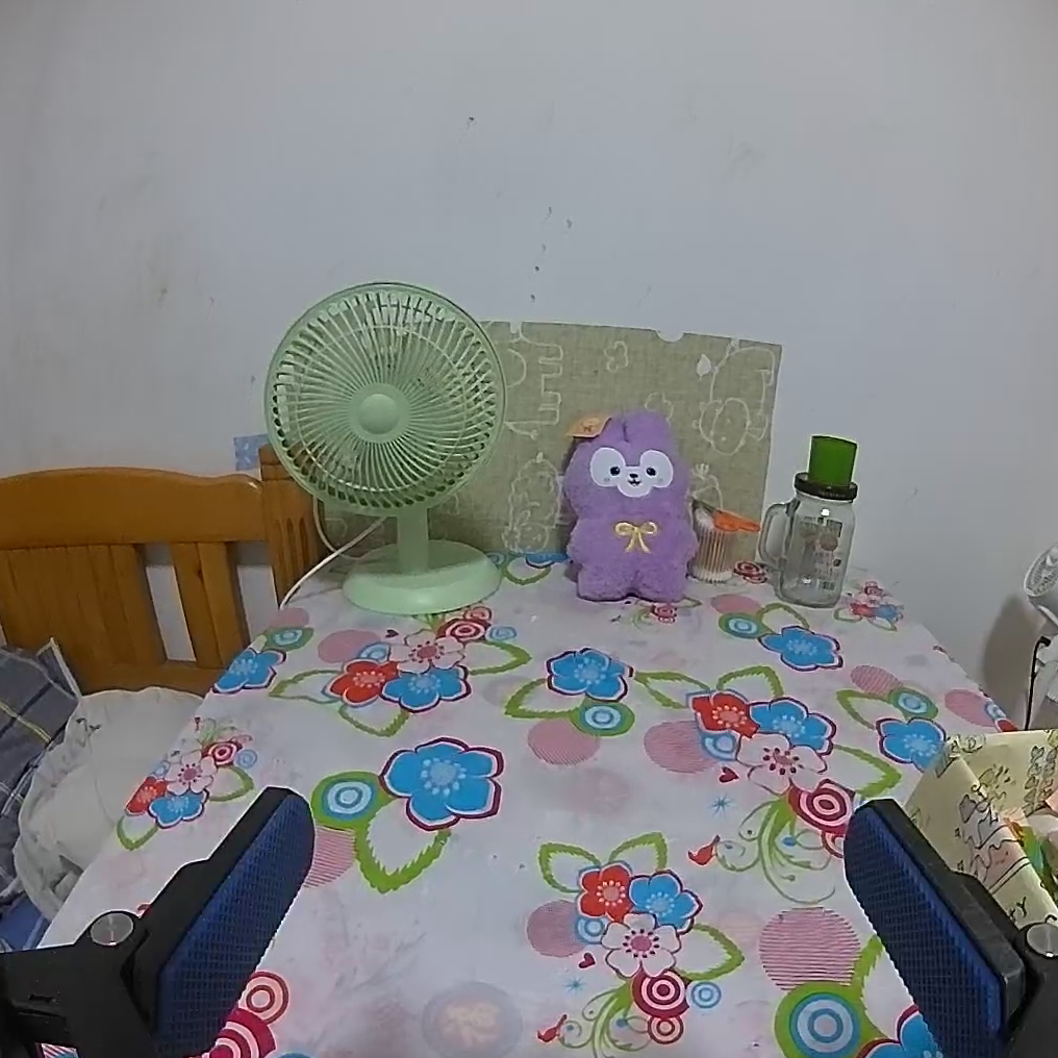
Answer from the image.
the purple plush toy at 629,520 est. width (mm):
126
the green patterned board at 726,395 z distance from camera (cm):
72.4
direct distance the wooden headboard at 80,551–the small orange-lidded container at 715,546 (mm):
881
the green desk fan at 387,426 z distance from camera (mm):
502
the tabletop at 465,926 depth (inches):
11.9
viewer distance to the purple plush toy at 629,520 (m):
0.656
